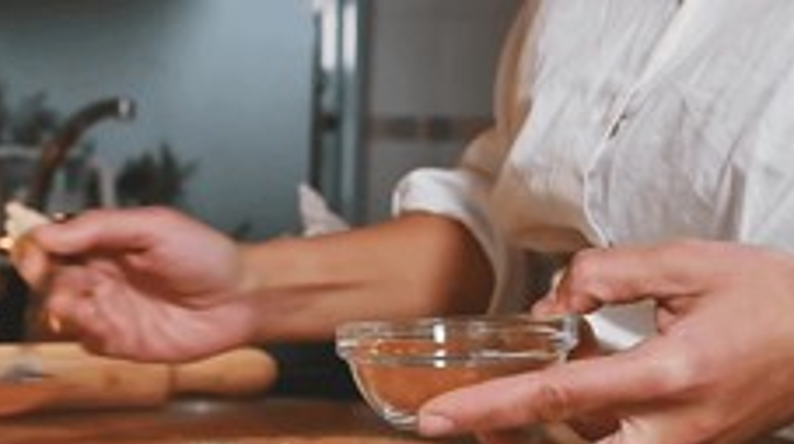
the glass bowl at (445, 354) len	10.8 cm
